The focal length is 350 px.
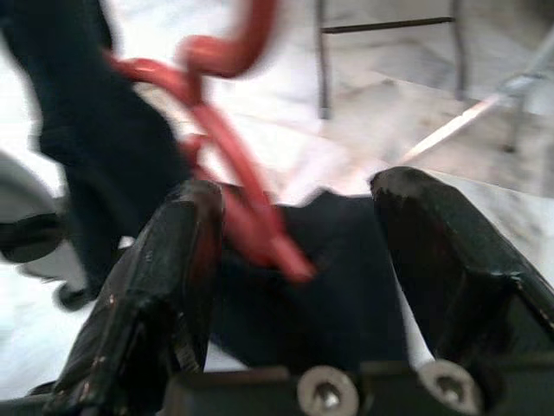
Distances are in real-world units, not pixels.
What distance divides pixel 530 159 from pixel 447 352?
119.0 cm

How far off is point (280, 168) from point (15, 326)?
2.291 feet

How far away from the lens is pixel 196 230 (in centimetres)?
6.6

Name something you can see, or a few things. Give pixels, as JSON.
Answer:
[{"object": "red hanger", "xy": [243, 166]}]

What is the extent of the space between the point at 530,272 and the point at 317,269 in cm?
5.5

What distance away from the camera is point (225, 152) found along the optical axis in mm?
112

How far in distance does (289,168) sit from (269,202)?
2.695ft

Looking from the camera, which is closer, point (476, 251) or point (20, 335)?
point (476, 251)

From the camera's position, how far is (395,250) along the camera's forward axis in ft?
0.279

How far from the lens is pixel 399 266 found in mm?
84

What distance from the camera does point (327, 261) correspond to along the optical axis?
0.345 feet

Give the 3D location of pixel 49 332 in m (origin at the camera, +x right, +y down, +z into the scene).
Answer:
(-0.492, 0.279, 0.744)

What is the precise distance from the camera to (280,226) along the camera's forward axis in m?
0.112

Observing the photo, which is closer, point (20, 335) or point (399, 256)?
point (399, 256)

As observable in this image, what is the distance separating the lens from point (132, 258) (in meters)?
0.061

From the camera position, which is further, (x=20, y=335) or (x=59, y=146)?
(x=20, y=335)

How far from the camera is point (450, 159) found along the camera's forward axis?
98.6 centimetres

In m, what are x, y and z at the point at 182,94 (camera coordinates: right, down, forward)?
(-0.032, -0.036, 0.115)
